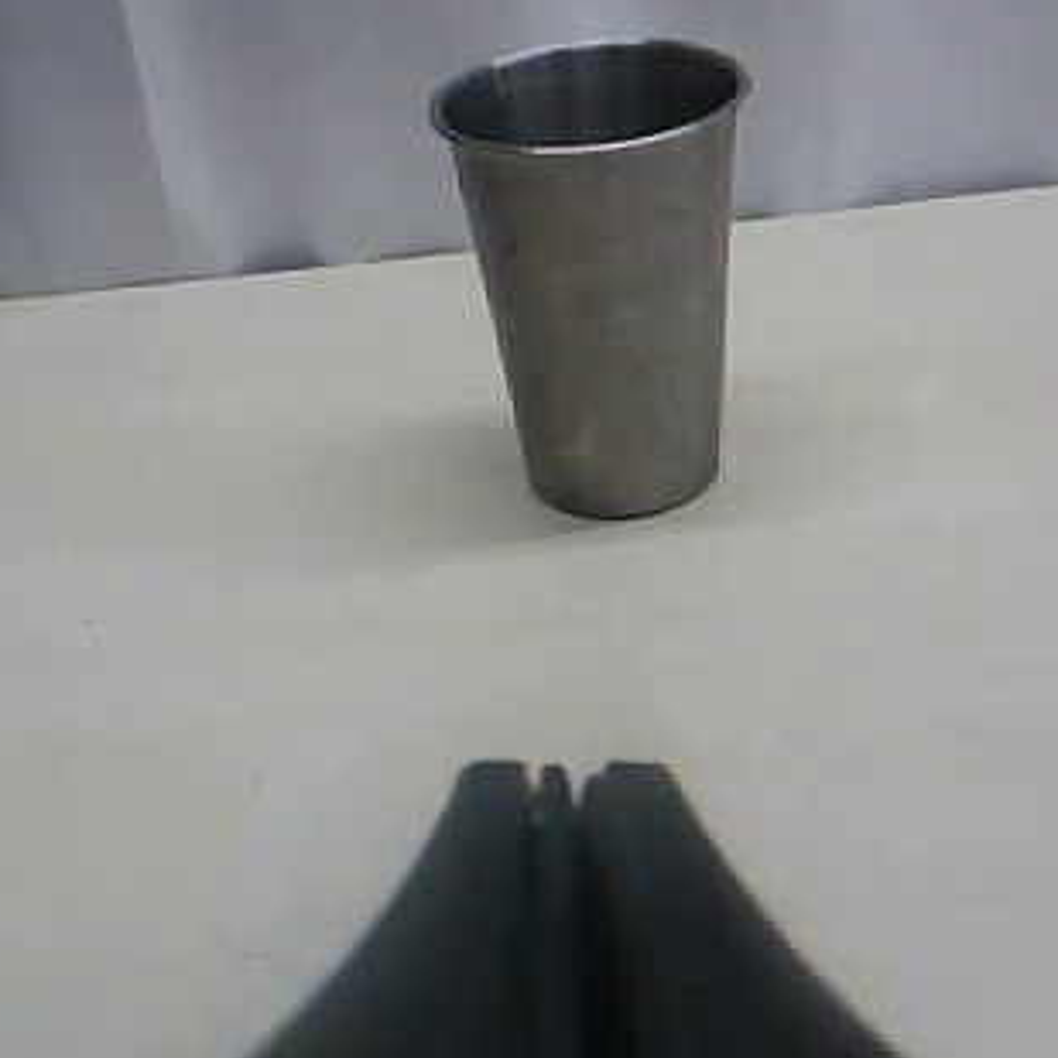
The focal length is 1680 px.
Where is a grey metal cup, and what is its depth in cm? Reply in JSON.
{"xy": [590, 275], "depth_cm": 45.0}
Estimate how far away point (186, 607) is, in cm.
49.0
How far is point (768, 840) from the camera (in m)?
0.384
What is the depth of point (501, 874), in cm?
9.5
